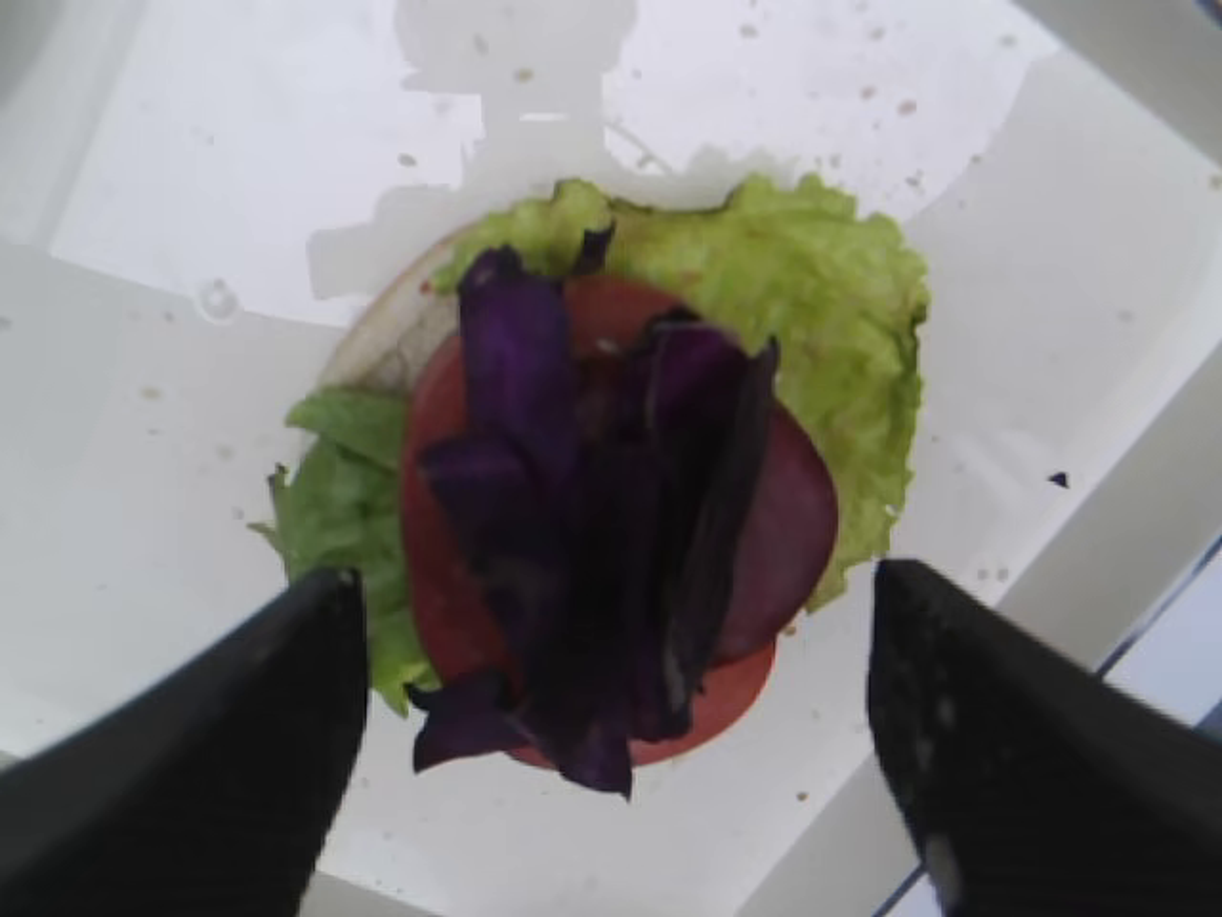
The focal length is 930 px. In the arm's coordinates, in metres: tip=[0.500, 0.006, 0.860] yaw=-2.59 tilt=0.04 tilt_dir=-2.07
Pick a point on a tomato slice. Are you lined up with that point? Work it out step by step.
Tomato slice: at (757, 553)
Going straight down, the gripper lands at: (615, 579)
Gap right in the picture ≈ 0.025 m
Gap up in the picture ≈ -0.007 m, after correcting for the viewing angle (in raw pixels, the point is above the landing spot)
Picture right, in the arm's axes = (cos(yaw), sin(yaw)) = (cos(-2.59), sin(-2.59)) = (-0.852, -0.524)
Picture up, in the arm's axes = (-sin(yaw), cos(yaw)) = (0.524, -0.852)
Move = gap right × picture right + gap up × picture up = 0.025 × (-0.852, -0.524) + (-0.007) × (0.524, -0.852) = (-0.025, -0.007) m
Goal = tip + move = (0.500, 0.006) + (-0.025, -0.007) = (0.475, -0.001) m
Length of the move = √((-0.025)² + (-0.007)²) = 0.026 m
Lined up (within 0.02 m)? 0.026 ≥ 0.02, so no
